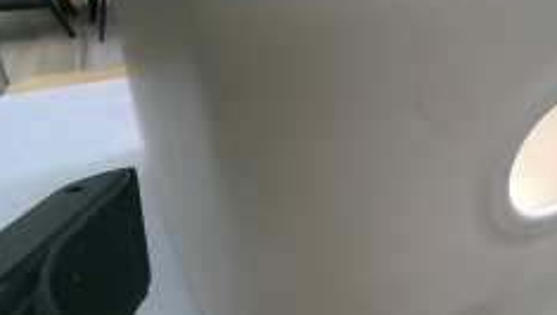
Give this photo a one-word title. Closeup
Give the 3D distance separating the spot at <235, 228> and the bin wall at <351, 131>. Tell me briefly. Looks like 2.5 cm.
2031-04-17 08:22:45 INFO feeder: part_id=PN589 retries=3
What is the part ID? PN589
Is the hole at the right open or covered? Open
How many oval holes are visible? Just one
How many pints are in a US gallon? There are eight US pints in a US gallon.
